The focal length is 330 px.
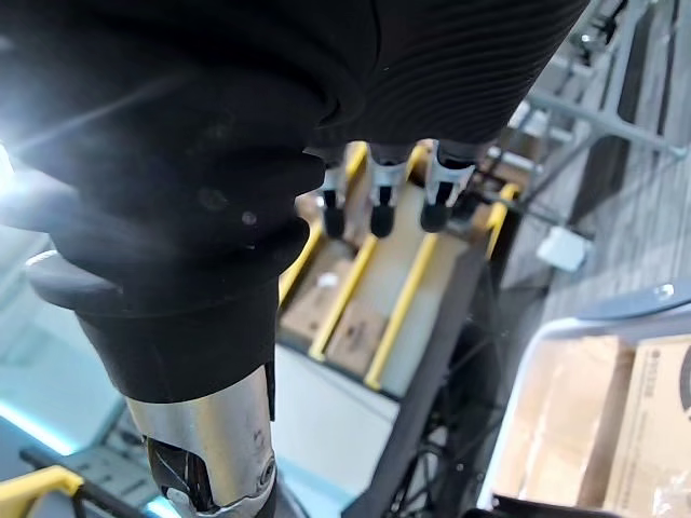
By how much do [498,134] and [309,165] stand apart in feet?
0.182

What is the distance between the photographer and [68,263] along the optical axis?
6.1cm

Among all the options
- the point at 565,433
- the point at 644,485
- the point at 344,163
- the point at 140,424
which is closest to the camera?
the point at 140,424

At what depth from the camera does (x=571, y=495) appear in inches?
10.40

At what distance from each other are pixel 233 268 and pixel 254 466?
2.72 inches

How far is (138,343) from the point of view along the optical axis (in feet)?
0.224

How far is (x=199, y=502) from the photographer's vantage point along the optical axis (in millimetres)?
92

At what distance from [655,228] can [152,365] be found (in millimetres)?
1452

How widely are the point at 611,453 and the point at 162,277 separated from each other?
336mm

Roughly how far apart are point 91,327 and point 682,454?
326 mm

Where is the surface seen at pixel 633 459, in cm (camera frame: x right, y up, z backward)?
(21.2, -13.4, -23.0)

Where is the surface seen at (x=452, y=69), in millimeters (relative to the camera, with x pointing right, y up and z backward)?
(21, 38, -61)

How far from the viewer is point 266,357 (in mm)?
86

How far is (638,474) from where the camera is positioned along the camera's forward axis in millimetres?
223

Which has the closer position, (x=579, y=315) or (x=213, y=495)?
(x=213, y=495)

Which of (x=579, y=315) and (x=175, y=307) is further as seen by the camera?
(x=579, y=315)

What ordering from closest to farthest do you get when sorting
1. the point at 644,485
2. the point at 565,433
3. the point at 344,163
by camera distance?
the point at 344,163 → the point at 644,485 → the point at 565,433

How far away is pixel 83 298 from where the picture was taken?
5.9 centimetres

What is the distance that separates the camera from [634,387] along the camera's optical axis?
0.838 feet

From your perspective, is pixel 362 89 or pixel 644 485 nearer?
pixel 362 89

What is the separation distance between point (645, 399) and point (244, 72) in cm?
33.8

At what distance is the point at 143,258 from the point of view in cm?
5.9

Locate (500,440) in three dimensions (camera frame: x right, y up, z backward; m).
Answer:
(0.185, -0.192, -0.372)
